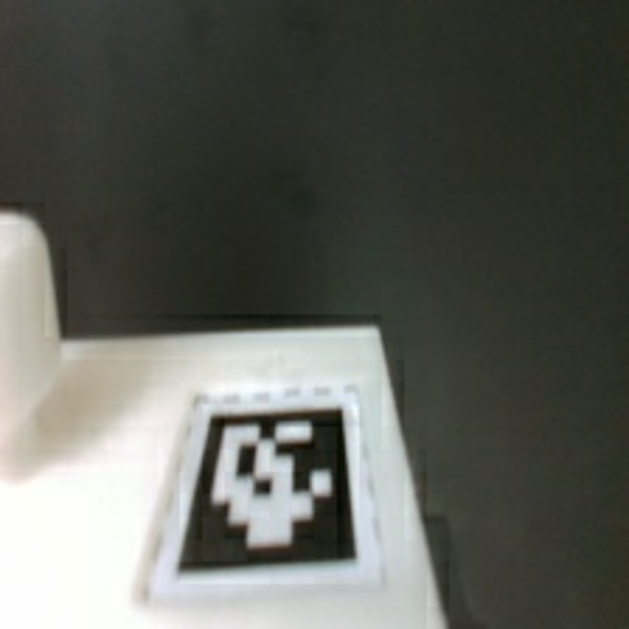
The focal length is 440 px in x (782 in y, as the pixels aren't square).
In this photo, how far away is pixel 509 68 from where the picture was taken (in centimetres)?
13.4

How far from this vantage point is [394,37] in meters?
0.13

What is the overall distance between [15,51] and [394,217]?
0.12 metres

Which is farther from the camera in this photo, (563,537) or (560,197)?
(563,537)

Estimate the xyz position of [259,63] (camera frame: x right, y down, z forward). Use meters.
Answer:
(-0.017, -0.041, 0.131)

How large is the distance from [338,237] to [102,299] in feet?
0.25

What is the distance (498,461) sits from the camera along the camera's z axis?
16.2 cm

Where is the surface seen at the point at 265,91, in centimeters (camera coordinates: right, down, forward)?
(-1.6, -3.7, 13.3)

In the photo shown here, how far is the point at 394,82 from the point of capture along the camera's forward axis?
0.13m

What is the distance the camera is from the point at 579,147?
0.14 metres

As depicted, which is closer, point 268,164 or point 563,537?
point 268,164

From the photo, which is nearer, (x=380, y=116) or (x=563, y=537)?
(x=380, y=116)

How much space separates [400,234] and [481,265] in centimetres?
2.8

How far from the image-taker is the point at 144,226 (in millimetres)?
140

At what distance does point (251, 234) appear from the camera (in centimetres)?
14.2

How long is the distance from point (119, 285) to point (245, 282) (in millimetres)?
40

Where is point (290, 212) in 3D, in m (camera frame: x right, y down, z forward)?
(-0.009, -0.017, 0.141)

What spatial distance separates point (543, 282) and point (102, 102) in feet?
0.47

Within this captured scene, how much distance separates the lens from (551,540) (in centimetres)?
17.0

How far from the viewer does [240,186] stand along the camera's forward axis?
5.45 inches

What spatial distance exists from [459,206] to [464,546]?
75 millimetres
